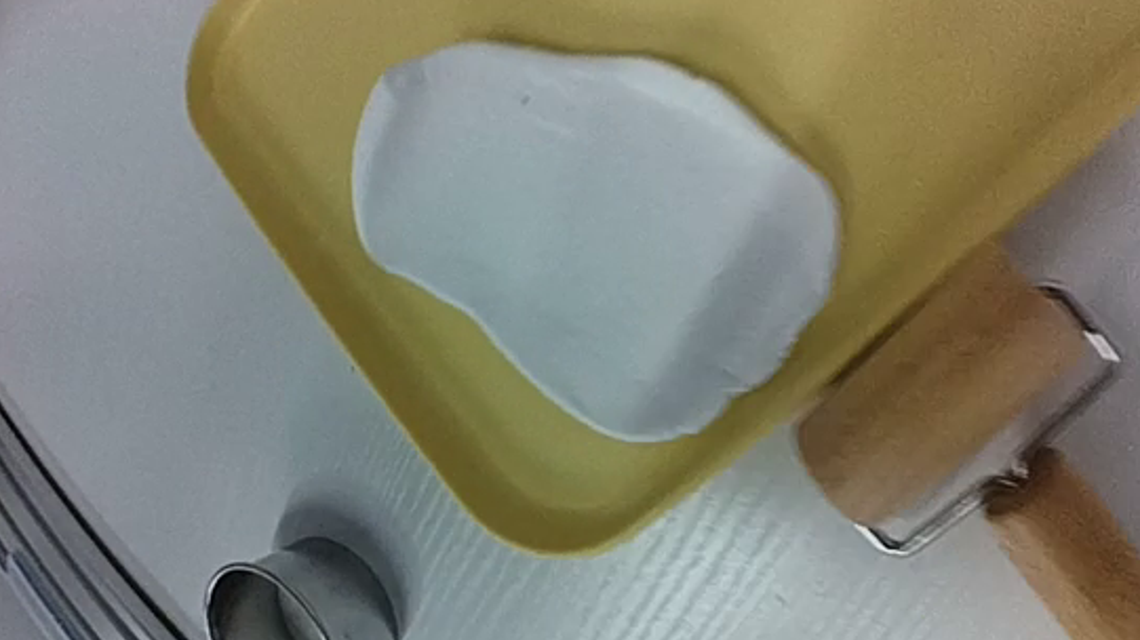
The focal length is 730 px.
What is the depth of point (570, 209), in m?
0.180
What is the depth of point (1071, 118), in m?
0.132
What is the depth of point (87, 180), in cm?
26.4
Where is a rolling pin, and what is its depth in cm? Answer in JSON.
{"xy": [978, 350], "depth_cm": 12.1}
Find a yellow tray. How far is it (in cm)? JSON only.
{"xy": [947, 51], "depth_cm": 14.1}
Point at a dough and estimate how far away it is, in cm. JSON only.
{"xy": [633, 238], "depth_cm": 17.6}
